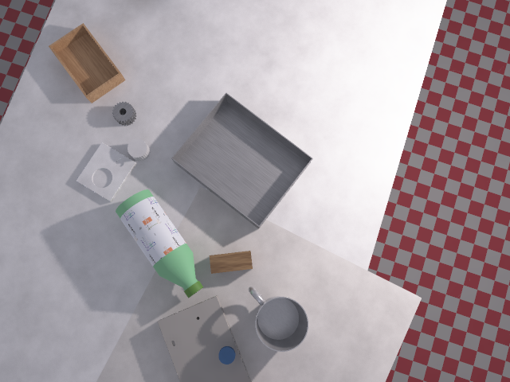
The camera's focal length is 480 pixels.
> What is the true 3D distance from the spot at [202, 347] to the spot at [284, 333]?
0.138 m
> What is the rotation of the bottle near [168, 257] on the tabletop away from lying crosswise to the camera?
54 degrees
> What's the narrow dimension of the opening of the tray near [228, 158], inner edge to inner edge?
0.146 m
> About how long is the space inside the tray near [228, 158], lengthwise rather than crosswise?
0.186 m
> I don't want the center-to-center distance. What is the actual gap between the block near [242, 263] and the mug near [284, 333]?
0.030 m
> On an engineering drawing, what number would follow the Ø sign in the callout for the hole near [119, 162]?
0.015 m
